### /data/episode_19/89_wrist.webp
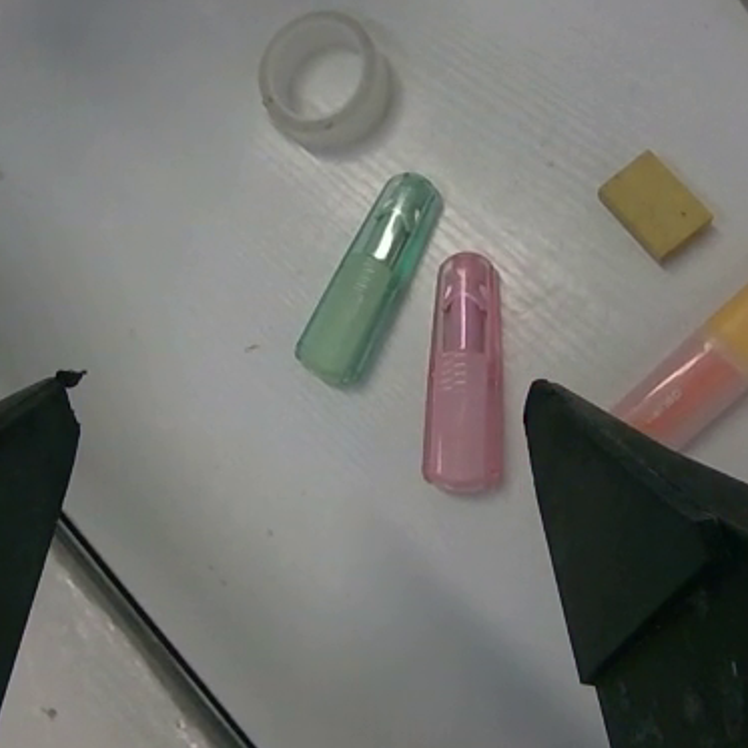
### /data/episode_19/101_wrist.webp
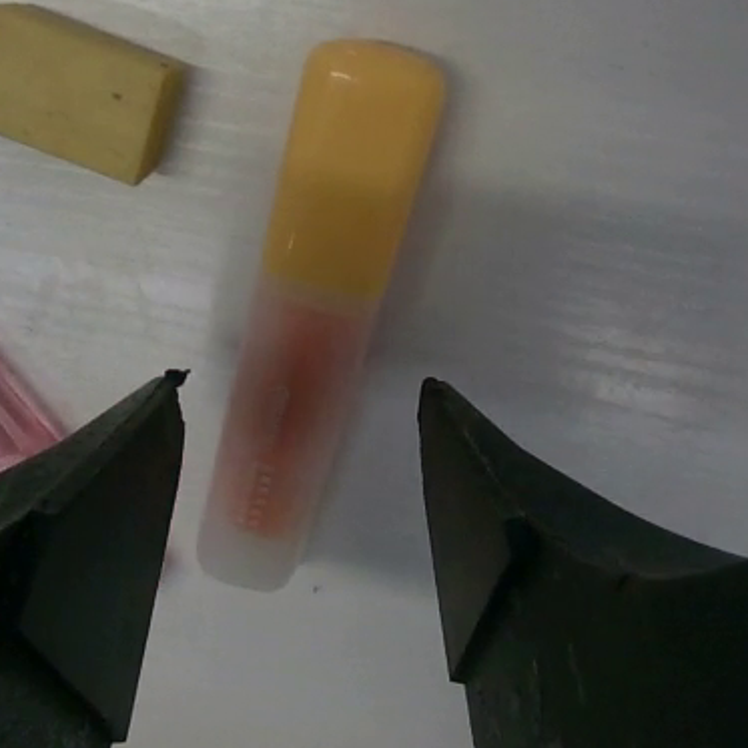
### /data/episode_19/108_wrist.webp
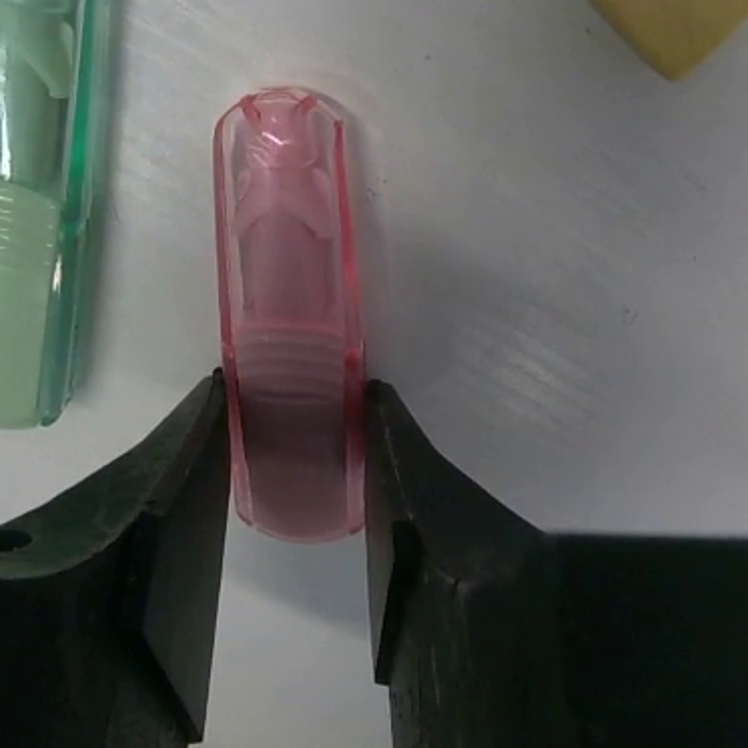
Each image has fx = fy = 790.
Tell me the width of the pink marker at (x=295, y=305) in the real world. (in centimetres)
2.3 cm.
